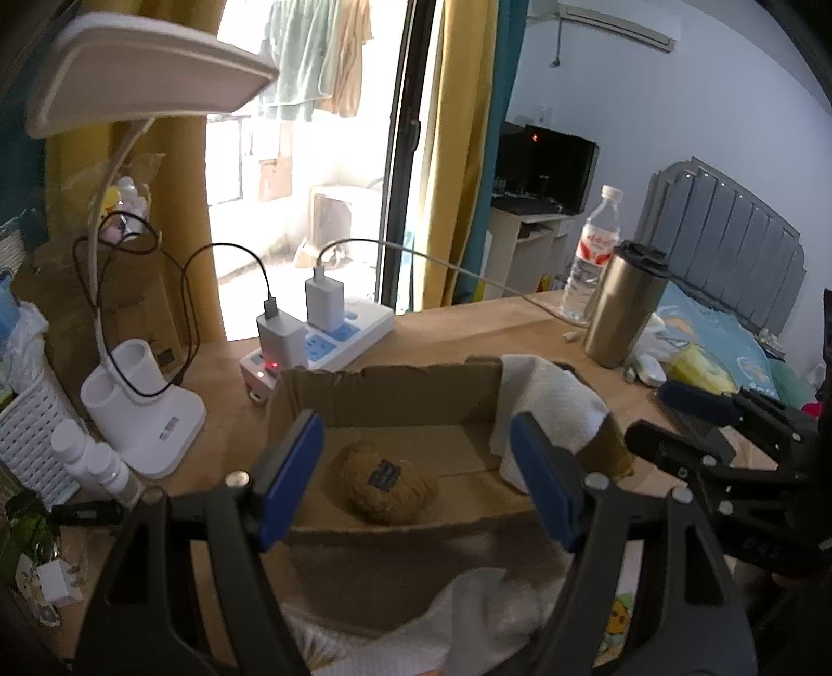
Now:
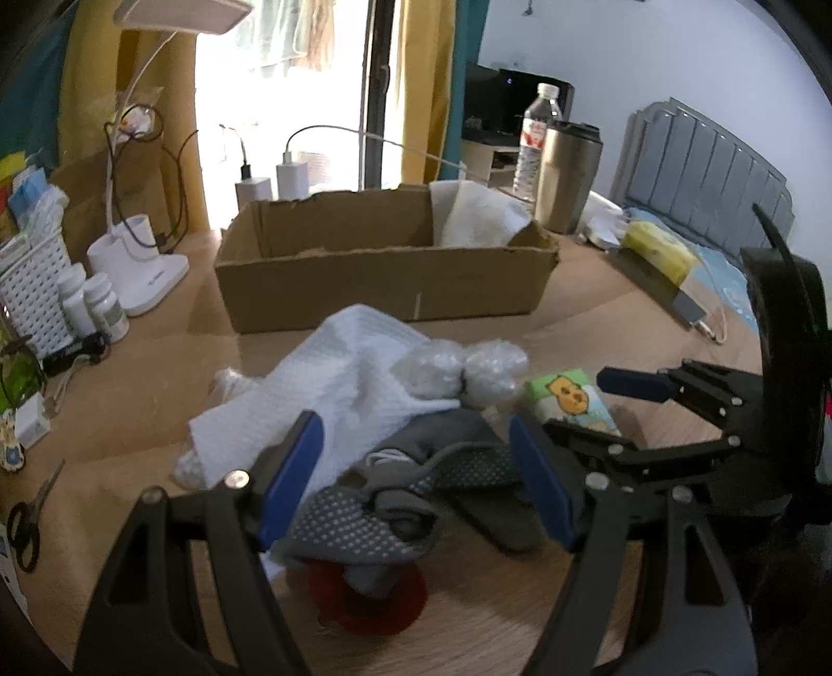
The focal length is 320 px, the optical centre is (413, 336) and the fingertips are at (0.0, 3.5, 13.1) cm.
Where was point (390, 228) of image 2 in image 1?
[448, 404]
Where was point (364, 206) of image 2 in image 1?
[422, 383]
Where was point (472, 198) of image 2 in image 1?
[551, 388]
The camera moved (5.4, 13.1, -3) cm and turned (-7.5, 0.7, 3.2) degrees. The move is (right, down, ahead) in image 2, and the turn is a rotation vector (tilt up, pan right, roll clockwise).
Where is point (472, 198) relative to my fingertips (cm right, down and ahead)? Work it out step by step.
Match in image 1: (551, 388)
Lens distortion: too large to triangulate
Depth by eye: about 27.2 cm
Right of the camera: about 5.5 cm
Down from the camera: about -12.6 cm
Offset = (right, down, depth) - fingertips = (5.5, -12.6, 27.2) - (0.0, 3.5, 13.1) = (5.5, -16.1, 14.1) cm
Would closing now pinch that exact spot? no
